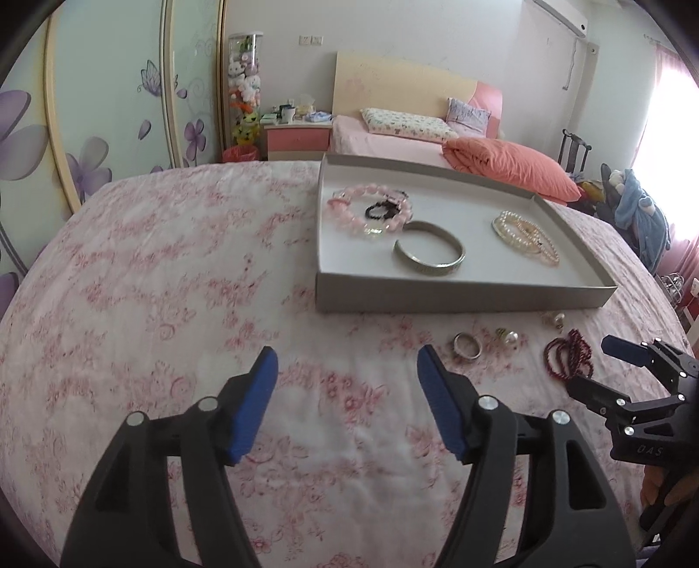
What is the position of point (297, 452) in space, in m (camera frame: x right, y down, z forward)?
(-0.025, 0.082, 0.112)

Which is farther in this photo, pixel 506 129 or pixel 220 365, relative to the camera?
pixel 506 129

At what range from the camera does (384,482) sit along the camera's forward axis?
0.105m

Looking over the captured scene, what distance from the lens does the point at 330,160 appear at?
29.6 cm

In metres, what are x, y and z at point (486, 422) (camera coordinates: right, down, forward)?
(0.041, 0.041, 0.065)

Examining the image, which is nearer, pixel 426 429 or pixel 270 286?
pixel 426 429

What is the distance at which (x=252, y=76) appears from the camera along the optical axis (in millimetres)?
1374

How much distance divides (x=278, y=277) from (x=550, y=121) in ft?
10.805

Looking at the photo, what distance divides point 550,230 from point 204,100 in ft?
6.533

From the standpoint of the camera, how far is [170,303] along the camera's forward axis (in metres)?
0.163

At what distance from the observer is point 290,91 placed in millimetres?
1641

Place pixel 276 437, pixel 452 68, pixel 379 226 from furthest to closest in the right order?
pixel 452 68
pixel 379 226
pixel 276 437

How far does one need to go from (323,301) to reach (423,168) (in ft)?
0.790

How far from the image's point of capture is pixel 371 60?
1483mm

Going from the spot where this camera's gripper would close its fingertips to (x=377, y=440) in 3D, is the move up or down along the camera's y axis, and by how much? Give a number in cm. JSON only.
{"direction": "down", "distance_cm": 4.5}

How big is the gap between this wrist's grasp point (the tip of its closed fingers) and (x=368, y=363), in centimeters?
2.7

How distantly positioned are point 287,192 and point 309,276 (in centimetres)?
13.8

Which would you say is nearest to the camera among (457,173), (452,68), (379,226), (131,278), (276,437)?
(276,437)

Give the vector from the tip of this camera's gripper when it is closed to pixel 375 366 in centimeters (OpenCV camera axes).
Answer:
(1.6, 1.3, 2.1)

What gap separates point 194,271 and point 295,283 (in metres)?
0.084

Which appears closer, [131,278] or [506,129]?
[131,278]

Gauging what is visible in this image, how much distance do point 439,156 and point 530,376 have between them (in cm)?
155.1

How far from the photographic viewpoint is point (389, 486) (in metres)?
0.103

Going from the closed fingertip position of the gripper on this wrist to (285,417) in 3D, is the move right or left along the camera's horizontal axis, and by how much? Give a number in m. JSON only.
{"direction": "left", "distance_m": 0.032}

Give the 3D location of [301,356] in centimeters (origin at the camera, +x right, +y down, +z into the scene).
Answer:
(-2.7, 4.2, 15.1)

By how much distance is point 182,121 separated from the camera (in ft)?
3.547

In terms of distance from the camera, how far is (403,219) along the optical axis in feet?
0.796
